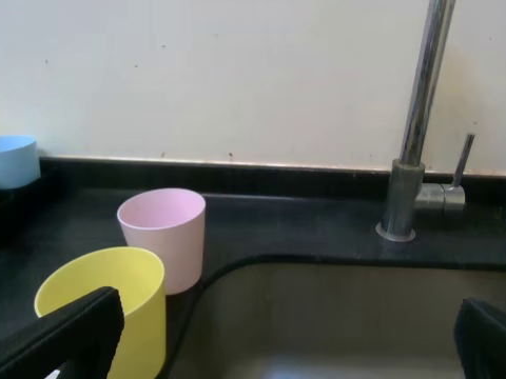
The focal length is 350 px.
(1) In the camera's picture, would you move the gripper up or down to point at the yellow cup at (144, 328)?
Solution: down
(2) side-to-side offset of the faucet at (420, 125) from fingertips
Solution: right 131 mm
(3) Given the gripper's current pointing direction, how far ahead of the fingertips is the faucet at (420, 125)?
Solution: 287 mm
(4) how far sideways is the yellow cup at (144, 328) from the tool tip
Solution: left 95 mm
(5) Gripper needs to go left or right to reach the pink cup at (163, 236)?
Solution: left
(6) What is the depth value of the yellow cup at (144, 328)?
Solution: 217 mm
(7) Would the gripper still be short of the pink cup at (163, 236) after advancing 100 mm in the direction it points? Reply YES or NO.
Solution: YES
